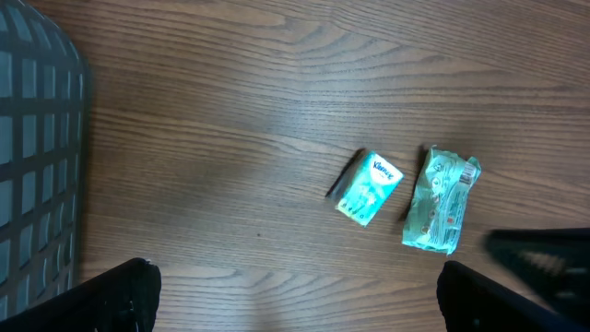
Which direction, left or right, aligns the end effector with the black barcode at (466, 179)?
Right.

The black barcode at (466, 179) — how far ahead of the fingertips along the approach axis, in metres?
The black barcode at (466, 179): 0.238 m.

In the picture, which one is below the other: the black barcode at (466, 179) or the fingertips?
In the picture, the fingertips are below the black barcode at (466, 179).

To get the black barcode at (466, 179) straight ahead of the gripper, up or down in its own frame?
You'd move down.

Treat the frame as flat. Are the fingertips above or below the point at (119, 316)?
In the frame, the fingertips are above the point at (119, 316).

